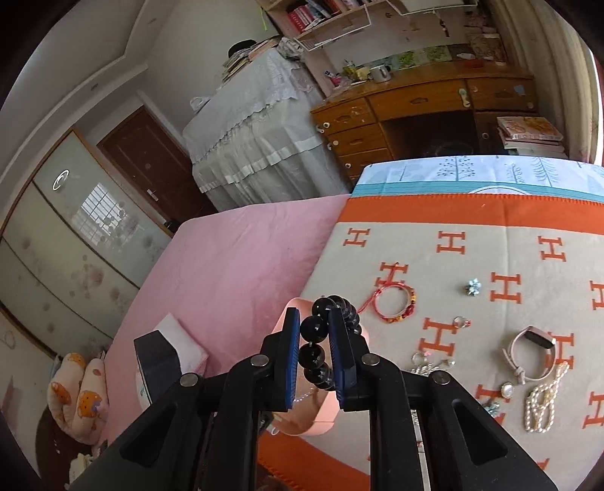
depth separation pixel <235, 319> to pixel <371, 132> = 40.2 cm
depth reading for pixel <412, 302> = 28.9 cm
range to pixel <200, 337> = 71.4 cm
